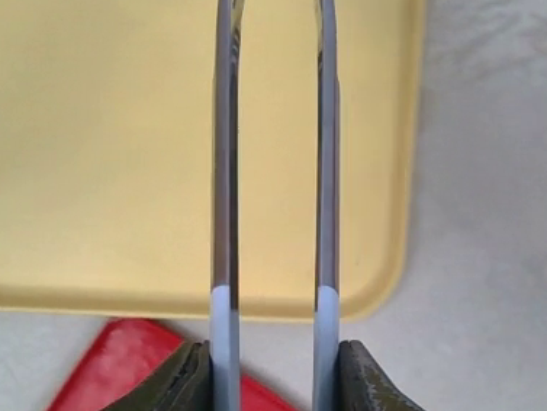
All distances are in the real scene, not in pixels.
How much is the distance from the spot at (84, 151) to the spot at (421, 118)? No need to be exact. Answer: Roughly 16 centimetres in a straight line.
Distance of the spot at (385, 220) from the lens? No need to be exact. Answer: 31 centimetres from the camera.
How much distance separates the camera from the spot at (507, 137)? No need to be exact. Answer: I'd estimate 31 centimetres.
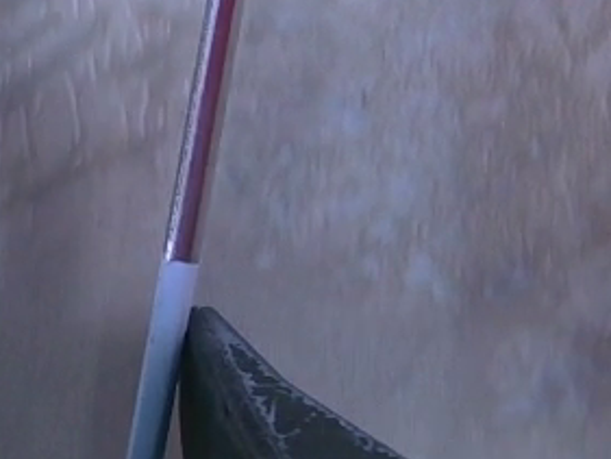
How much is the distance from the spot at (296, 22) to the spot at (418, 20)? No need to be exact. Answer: Roughly 2 centimetres in a straight line.
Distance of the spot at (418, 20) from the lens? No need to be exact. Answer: 17 centimetres from the camera.
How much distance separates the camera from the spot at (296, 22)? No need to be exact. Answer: I'd estimate 16 centimetres.
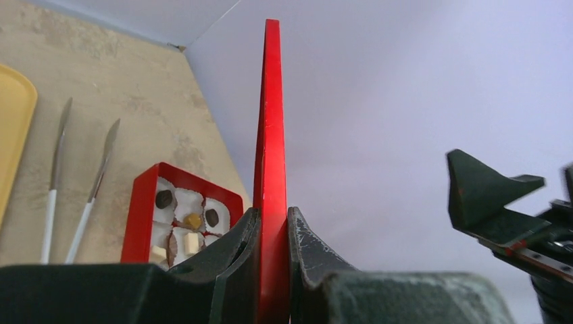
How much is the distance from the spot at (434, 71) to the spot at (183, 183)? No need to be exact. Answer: Roughly 53 centimetres in a straight line.
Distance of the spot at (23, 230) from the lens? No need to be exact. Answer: 33 centimetres from the camera.
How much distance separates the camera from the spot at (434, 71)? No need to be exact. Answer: I'd estimate 57 centimetres.
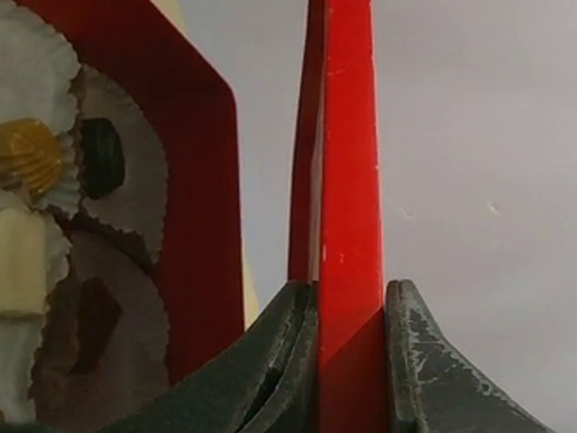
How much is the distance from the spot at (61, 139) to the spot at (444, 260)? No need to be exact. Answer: Roughly 29 centimetres in a straight line.
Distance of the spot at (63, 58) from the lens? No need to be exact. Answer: 32 centimetres from the camera.
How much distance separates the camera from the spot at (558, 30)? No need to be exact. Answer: I'd estimate 46 centimetres.
